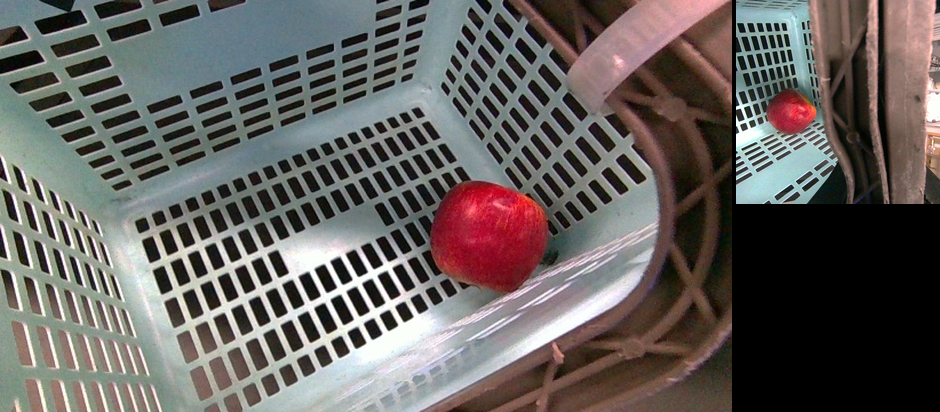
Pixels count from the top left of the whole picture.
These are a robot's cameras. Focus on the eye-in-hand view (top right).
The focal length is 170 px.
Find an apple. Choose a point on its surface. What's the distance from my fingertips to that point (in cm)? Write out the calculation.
Where the fingertips would meet: at (874, 139), depth ≈ 10.2 cm
Apple: at (791, 111), depth ≈ 26.0 cm
Ahead = object depth - fingertip depth = 26.0 - 10.2 = 15.8 cm
Right of the fingertips ≈ -11.4 cm
Down from the fingertips ≈ -0.9 cm
Straight-line distance = sqrt(ahead^2 + right^2 + down^2) = sqrt(15.8^2 + (-11.4)^2 + (-0.9)^2) = 19.5 cm
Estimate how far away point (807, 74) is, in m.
0.33
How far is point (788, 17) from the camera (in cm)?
28.1
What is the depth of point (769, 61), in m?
0.28
